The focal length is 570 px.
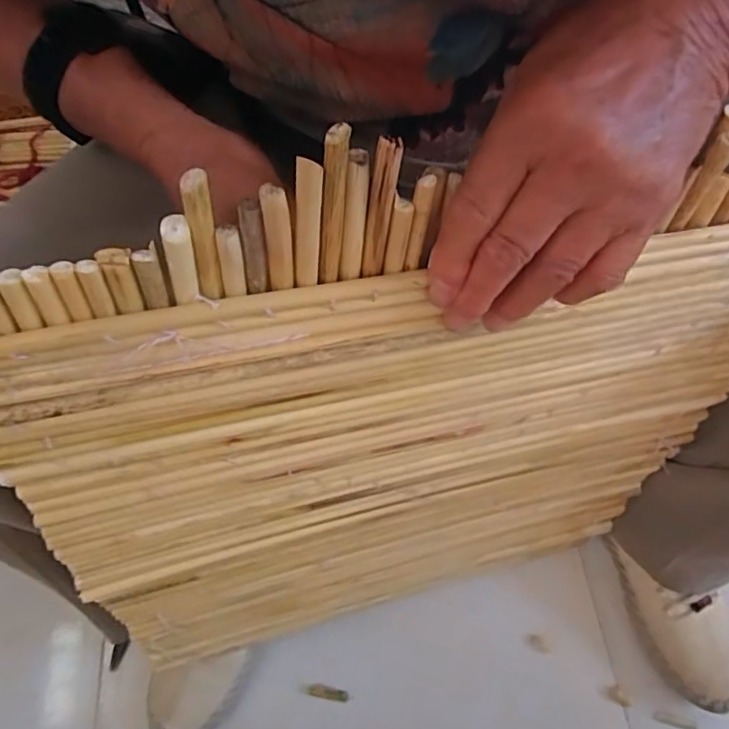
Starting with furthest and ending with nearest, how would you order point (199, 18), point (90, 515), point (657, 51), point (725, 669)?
point (725, 669) → point (90, 515) → point (199, 18) → point (657, 51)

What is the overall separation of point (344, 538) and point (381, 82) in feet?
1.013

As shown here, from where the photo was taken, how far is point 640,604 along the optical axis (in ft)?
1.920

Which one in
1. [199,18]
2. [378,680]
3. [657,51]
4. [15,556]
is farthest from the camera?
[378,680]

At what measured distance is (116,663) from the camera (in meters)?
0.593

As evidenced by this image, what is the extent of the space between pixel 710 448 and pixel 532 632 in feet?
0.896

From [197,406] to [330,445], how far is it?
8.9 centimetres

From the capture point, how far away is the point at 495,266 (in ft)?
0.684

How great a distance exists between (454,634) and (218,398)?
0.482 m

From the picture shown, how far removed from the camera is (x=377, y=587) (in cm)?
52.3

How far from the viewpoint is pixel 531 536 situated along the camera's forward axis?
0.536 meters

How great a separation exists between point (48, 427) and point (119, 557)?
0.135m

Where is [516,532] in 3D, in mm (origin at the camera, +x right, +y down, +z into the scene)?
(131, 140, 520)

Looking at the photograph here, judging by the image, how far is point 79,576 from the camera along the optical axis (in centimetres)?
34.3

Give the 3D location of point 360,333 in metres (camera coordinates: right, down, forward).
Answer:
(-0.002, -0.015, 0.244)

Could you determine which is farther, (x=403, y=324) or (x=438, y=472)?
(x=438, y=472)

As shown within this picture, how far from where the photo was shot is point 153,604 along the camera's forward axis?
407 millimetres

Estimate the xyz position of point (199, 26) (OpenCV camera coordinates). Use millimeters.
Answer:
(-71, -147, 226)

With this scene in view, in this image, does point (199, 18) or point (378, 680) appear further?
point (378, 680)

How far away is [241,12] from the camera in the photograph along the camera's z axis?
0.697 feet

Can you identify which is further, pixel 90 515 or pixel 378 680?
pixel 378 680

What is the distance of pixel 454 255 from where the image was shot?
0.211 m

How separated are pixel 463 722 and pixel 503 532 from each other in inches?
8.59
